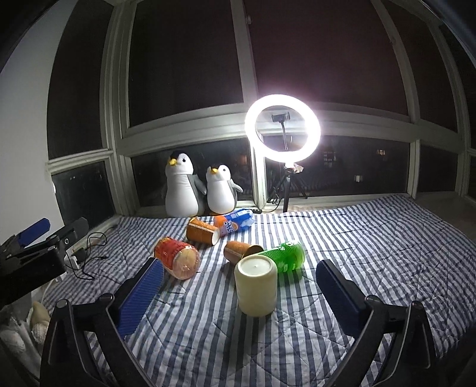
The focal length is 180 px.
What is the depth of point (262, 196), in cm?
83.6
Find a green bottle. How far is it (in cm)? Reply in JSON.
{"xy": [283, 256], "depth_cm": 38.0}
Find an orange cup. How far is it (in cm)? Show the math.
Position in the image: (202, 232)
Edge pixels: (198, 243), (206, 222)
Apparent span = √((206 - 198)² + (243 - 222)²) = 22 px
Physical span ≈ 6.7 cm
Depth = focal length · physical span / apparent span = 180 · 6.7 / 22 = 54.8 cm
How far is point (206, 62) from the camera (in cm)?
65.1
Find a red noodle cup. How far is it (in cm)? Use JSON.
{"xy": [177, 257], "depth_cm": 38.4}
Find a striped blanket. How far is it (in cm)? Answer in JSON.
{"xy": [372, 253], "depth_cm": 39.3}
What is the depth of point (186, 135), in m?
0.762
